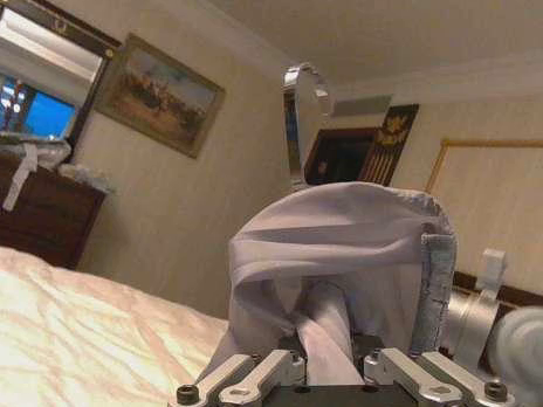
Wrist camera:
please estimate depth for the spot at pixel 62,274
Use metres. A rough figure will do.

1.6 m

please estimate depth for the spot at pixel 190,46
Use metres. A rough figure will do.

3.7 m

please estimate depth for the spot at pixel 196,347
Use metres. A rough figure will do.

1.3 m

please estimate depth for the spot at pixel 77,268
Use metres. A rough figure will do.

3.4 m

